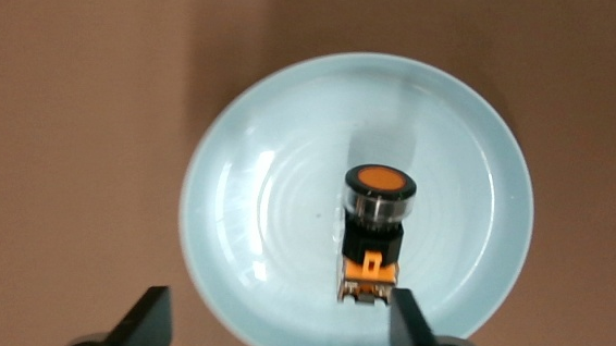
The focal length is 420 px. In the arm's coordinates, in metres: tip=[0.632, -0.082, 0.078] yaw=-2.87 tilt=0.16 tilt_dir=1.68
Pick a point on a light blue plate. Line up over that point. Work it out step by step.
Light blue plate: at (282, 218)
Where the gripper would land: (292, 234)
Offset right in the image ≈ -0.006 m
Offset up in the image ≈ 0.010 m
Image right, in the arm's axes = (cos(yaw), sin(yaw)) = (cos(-2.87), sin(-2.87)) = (-0.963, -0.268)
Image up, in the arm's axes = (-sin(yaw), cos(yaw)) = (0.268, -0.963)
Move = offset right · image right + offset up · image up = -0.006 · (-0.963, -0.268) + 0.010 · (0.268, -0.963) = (0.008, -0.008) m
New position = tip + move = (0.632, -0.082) + (0.008, -0.008) = (0.640, -0.090) m
Length of the move = √(0.008² + (-0.008)²) = 0.011 m
Lined up to begin with (within 0.02 m)? 0.011 < 0.02, so yes
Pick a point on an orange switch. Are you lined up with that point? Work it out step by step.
Orange switch: at (374, 231)
Where the gripper would land: (292, 234)
Offset right in the image ≈ 0.041 m
Offset up in the image ≈ 0.018 m
Image right, in the arm's axes = (cos(yaw), sin(yaw)) = (cos(-2.87), sin(-2.87)) = (-0.963, -0.268)
Image up, in the arm's axes = (-sin(yaw), cos(yaw)) = (0.268, -0.963)
Move = offset right · image right + offset up · image up = 0.041 · (-0.963, -0.268) + 0.018 · (0.268, -0.963) = (-0.035, -0.028) m
New position = tip + move = (0.632, -0.082) + (-0.035, -0.028) = (0.597, -0.110) m
Length of the move = √((-0.035)² + (-0.028)²) = 0.045 m
Lined up (within 0.02 m)? 0.045 ≥ 0.02, so no
